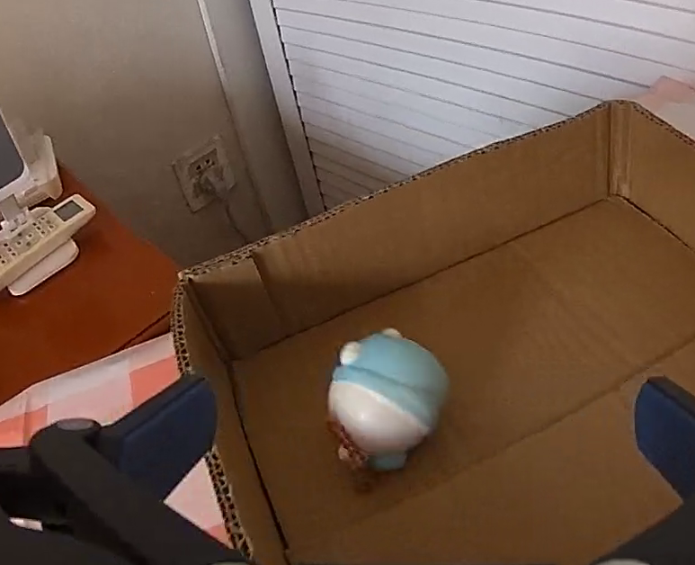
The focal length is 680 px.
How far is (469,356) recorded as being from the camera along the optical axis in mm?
302

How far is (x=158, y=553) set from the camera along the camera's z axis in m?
0.066

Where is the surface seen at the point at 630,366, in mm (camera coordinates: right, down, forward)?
(122, 39, 274)

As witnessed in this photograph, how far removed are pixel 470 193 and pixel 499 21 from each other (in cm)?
31.0

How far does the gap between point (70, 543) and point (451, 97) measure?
2.158ft

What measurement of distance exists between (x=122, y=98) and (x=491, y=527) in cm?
73.6

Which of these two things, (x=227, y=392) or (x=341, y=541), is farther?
(x=227, y=392)

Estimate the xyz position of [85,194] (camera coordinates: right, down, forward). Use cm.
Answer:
(-26.0, -8.1, 62.6)

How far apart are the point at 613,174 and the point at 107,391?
11.98 inches

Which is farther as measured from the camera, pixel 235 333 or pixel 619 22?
pixel 619 22

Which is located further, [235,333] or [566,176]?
[566,176]

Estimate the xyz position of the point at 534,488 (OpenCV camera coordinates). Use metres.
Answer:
(0.070, 0.080, 0.243)

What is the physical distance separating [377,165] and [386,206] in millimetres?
552

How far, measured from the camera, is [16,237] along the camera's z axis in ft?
1.765

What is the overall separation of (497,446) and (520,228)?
132 mm

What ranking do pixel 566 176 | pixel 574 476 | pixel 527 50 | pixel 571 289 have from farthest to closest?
pixel 527 50
pixel 566 176
pixel 571 289
pixel 574 476

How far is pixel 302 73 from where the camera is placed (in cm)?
84.8

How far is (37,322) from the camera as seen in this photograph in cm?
49.5

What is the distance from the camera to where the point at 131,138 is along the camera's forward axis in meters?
0.837

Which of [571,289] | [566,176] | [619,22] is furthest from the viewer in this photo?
[619,22]

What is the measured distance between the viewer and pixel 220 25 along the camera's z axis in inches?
32.76

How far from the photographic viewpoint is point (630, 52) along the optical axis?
1.558 feet

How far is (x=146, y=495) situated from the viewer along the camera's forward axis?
3.08 inches
